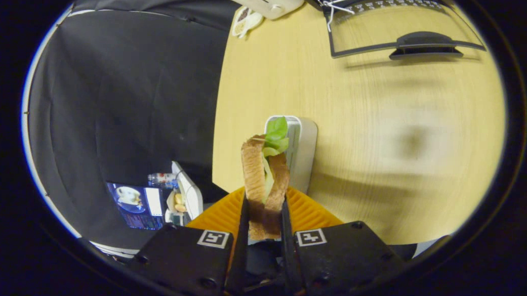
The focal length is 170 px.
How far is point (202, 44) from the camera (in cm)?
75.9
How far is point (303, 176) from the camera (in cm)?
22.8
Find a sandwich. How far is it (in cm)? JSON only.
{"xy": [271, 187], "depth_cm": 11.6}
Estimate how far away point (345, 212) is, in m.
0.186
